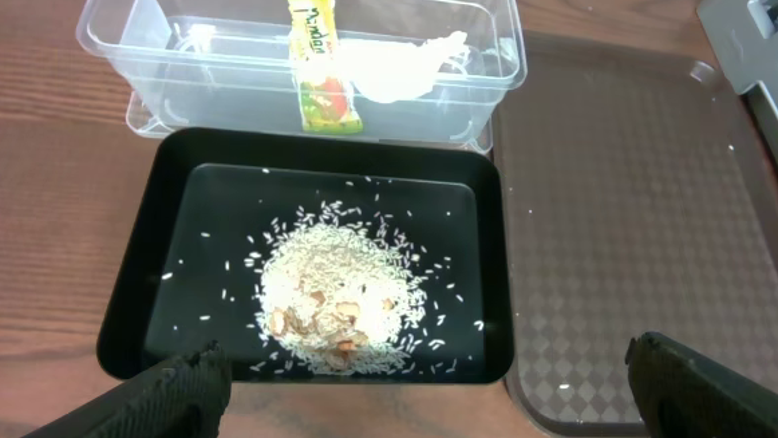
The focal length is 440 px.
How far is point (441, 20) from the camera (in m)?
0.421
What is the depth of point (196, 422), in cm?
8.3
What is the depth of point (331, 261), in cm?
34.1
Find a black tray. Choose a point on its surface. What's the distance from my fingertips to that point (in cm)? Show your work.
Where the fingertips would meet: at (420, 359), depth ≈ 9.5 cm
Black tray: at (232, 180), depth ≈ 36.6 cm
Ahead = object depth - fingertip depth = 36.6 - 9.5 = 27.1 cm
Right of the fingertips ≈ -16.2 cm
Down from the fingertips ≈ -5.5 cm
Straight-line distance = √(ahead² + right² + down²) = √(27.1² + (-16.2)² + (-5.5)²) = 32.0 cm
